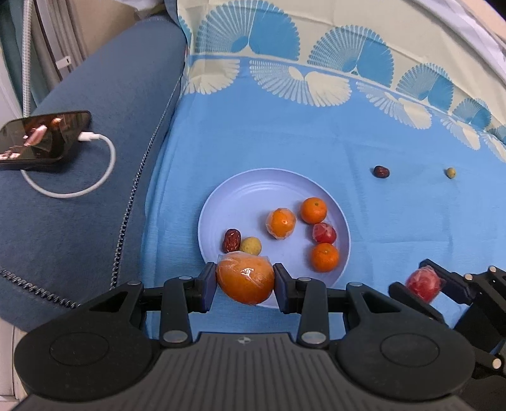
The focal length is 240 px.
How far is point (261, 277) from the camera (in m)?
0.126
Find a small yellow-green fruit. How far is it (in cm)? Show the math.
Position in the image: (252, 246)
Edge pixels: (241, 242), (261, 248)
Size in pixels = √((261 - 241)² + (248 - 242)²) = 21 px
Real size ≈ 2.6 cm
Distance = focal length × real size / size in pixels = 240 × 2.6 / 21 = 29.7 cm
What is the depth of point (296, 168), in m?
0.387
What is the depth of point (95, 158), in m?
0.201
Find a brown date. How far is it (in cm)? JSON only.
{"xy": [232, 236], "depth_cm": 28.9}
